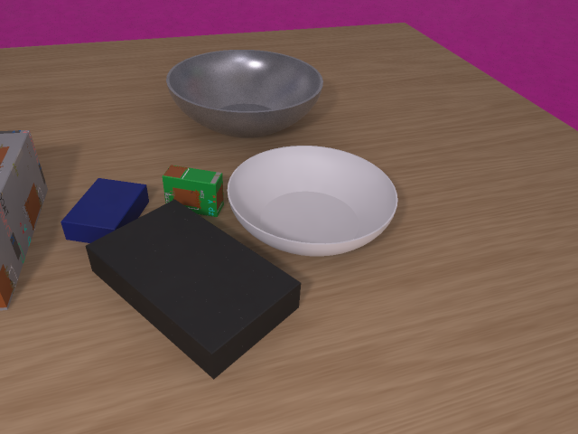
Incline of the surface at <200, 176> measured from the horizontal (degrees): 1
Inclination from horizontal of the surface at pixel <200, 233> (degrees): 0
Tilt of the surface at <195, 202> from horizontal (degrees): 90
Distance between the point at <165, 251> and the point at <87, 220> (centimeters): 9.3
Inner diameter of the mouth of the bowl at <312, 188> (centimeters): 15.8
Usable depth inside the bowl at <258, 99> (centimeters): 5.8
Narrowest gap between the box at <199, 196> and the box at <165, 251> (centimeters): 1.9
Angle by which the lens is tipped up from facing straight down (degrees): 52
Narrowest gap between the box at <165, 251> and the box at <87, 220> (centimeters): 1.0
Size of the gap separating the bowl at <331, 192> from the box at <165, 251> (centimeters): 1.4
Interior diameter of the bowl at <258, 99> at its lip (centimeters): 18.8
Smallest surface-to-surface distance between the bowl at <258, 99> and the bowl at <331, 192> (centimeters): 4.9
